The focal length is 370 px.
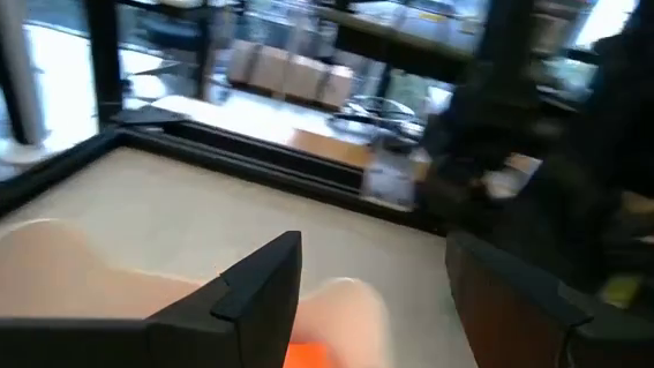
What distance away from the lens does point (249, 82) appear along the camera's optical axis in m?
3.219

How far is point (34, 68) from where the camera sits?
5.680 feet

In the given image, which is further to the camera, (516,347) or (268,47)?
(268,47)

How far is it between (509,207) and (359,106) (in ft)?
9.876

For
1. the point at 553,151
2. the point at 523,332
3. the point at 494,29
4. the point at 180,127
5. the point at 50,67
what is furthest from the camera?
the point at 50,67

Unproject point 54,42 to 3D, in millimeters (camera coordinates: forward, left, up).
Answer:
(2872, 2109, 1100)

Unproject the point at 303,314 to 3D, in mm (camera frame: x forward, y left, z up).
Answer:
(230, 14, -80)

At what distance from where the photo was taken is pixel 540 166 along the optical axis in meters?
0.250

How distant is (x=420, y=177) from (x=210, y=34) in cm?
220.8

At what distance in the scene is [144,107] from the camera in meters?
0.484

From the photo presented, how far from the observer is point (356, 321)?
0.210m

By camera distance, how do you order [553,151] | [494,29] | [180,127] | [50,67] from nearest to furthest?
[553,151]
[494,29]
[180,127]
[50,67]

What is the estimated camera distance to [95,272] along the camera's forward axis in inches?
8.53

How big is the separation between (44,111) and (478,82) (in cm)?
219.4

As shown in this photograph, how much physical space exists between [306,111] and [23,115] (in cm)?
189.4

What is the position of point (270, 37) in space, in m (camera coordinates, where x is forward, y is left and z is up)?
(3.131, 0.475, 1.232)

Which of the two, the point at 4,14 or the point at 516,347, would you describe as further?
the point at 4,14

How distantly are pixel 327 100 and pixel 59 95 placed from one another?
6.312 feet

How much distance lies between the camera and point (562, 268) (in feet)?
0.696

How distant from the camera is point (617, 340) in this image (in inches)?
1.89

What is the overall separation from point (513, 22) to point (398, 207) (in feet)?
0.685

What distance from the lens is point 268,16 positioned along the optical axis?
3.052 m

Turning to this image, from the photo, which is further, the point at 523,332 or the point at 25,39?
the point at 25,39
